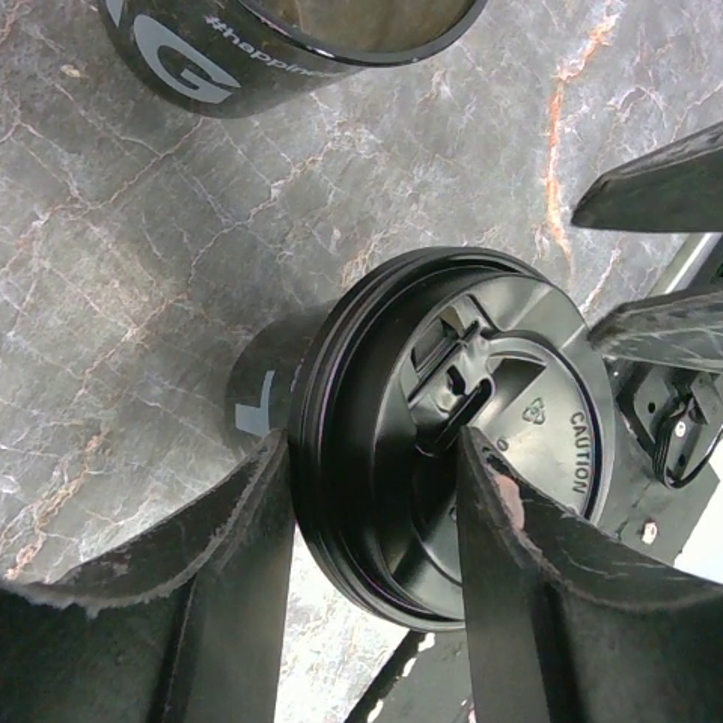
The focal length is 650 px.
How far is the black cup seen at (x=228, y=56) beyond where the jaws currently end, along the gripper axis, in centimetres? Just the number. 6.4
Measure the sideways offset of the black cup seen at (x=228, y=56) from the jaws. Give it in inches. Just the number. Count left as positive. 1.3
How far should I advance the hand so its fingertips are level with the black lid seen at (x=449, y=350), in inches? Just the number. 0.3
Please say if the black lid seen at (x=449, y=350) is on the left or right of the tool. right
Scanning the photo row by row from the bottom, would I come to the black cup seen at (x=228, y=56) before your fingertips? no
